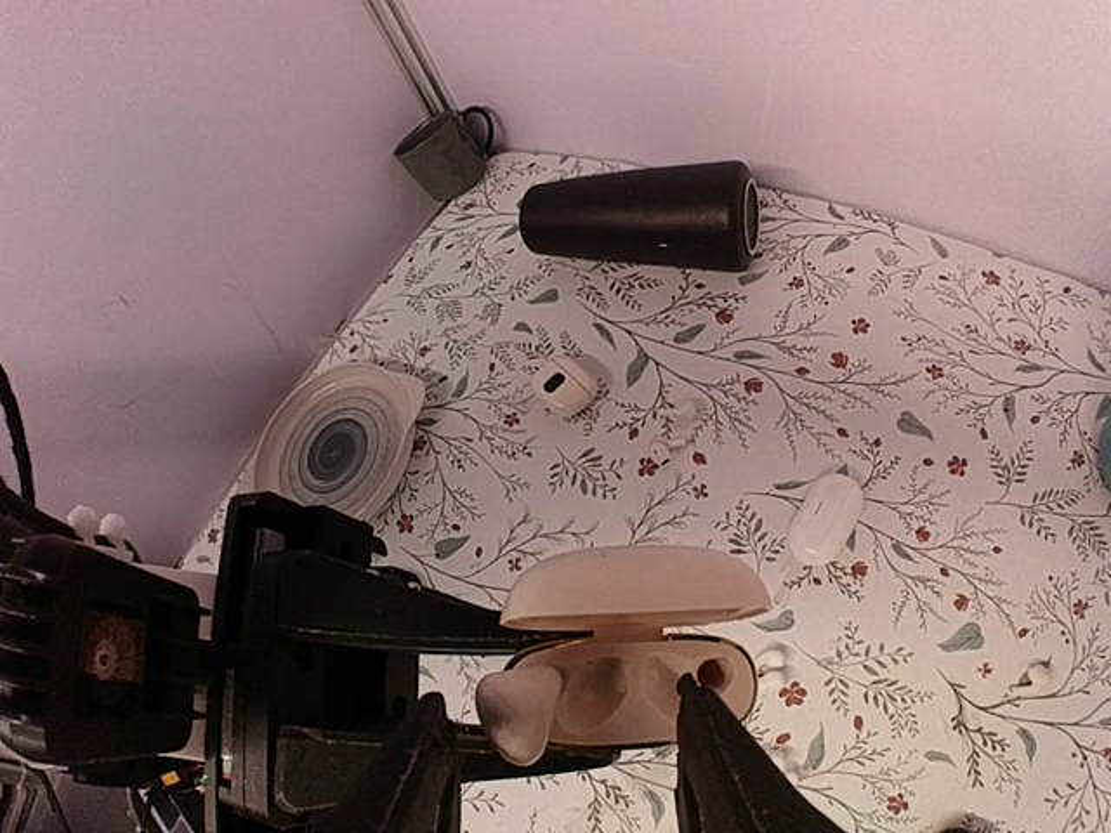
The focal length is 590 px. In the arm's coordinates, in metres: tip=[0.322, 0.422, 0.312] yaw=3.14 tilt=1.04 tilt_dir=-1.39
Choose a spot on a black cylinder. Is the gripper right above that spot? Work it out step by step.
Black cylinder: pixel (684, 216)
Spot straight below the gripper: (568, 716)
Error right in the picture ~ 0.044 m
Error up in the picture ~ 0.374 m
Picture right, in the arm's axes = (cos(yaw), sin(yaw)) = (cos(3.14), sin(3.14)) = (-1.000, 0.002)
Picture up, in the arm's axes = (-sin(yaw), cos(yaw)) = (-0.002, -1.000)
Move = error right * picture right + error up * picture up = 0.044 * (-1.000, 0.002) + 0.374 * (-0.002, -1.000) = (-0.045, -0.374) m
Goal = tip + move = (0.322, 0.422) + (-0.045, -0.374) = (0.277, 0.048) m
Distance to move = sqrt((-0.045)**2 + (-0.374)**2) = 0.377 m
Lined up (within 0.02 m)? 0.377 >= 0.02, so no
